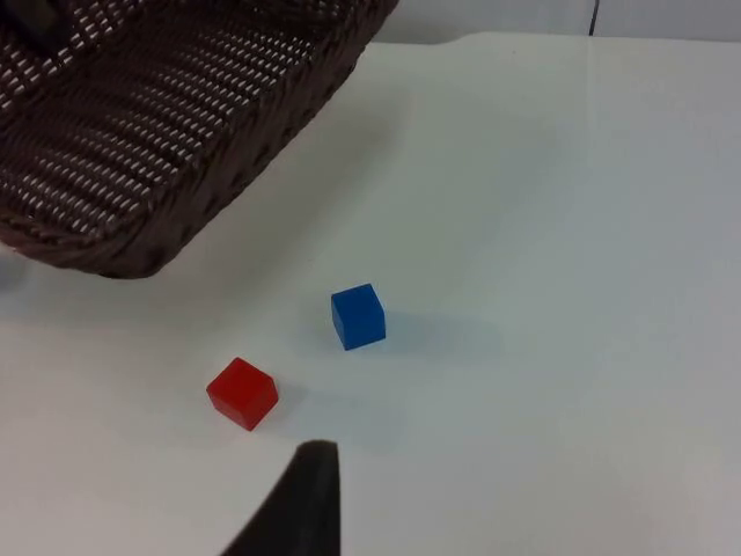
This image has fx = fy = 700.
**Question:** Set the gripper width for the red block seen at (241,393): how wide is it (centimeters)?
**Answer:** 3.9 centimeters

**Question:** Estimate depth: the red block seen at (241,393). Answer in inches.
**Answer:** 16.9 inches

